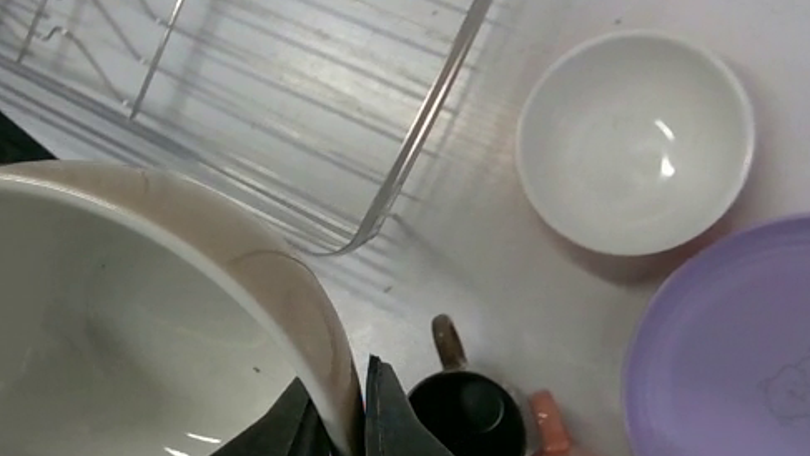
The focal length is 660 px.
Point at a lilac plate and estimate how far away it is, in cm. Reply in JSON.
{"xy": [760, 356], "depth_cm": 37.2}
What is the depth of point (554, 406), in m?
0.345
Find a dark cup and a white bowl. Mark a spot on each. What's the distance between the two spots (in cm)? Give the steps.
Dark cup: at (468, 410), depth ≈ 35.1 cm
White bowl: at (637, 123), depth ≈ 38.5 cm
Difference in the image plane ≈ 19.4 cm
Depth difference = 38.5 − 35.1 = 3.4 cm
Straight-line distance = √(difference in the image plane² + depth difference²) = √(19.4² + 3.4²) = 19.7 cm
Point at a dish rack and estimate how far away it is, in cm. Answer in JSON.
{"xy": [268, 49], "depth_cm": 45.4}
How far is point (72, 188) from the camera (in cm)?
10.1
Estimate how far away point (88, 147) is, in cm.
49.5
